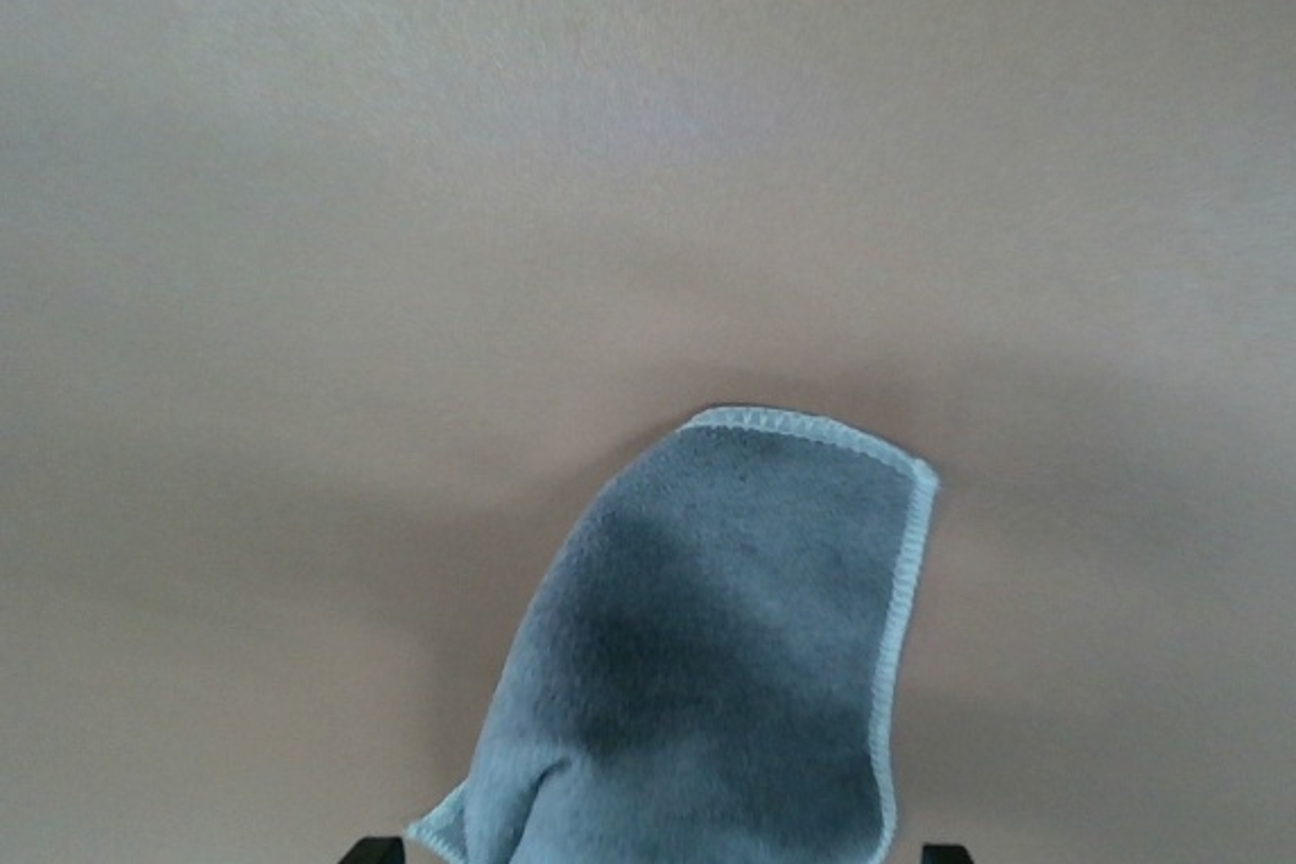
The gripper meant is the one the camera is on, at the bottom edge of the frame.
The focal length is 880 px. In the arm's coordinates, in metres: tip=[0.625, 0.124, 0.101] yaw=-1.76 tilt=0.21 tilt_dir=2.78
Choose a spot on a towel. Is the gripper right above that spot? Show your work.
Towel: at (713, 720)
Going straight down, the gripper lands at: (698, 658)
Error right in the image ≈ 0.004 m
Error up in the image ≈ -0.017 m
Image right, in the arm's axes = (cos(yaw), sin(yaw)) = (cos(-1.76), sin(-1.76)) = (-0.188, -0.982)
Image up, in the arm's axes = (-sin(yaw), cos(yaw)) = (0.982, -0.188)
Move = error right × image right + error up × image up = 0.004 × (-0.188, -0.982) + (-0.017) × (0.982, -0.188) = (-0.017, -0.001) m
Goal = tip + move = (0.625, 0.124) + (-0.017, -0.001) = (0.608, 0.123) m
Distance to move = √((-0.017)² + (-0.001)²) = 0.017 m
Lined up (within 0.02 m)? 0.017 < 0.02, so yes
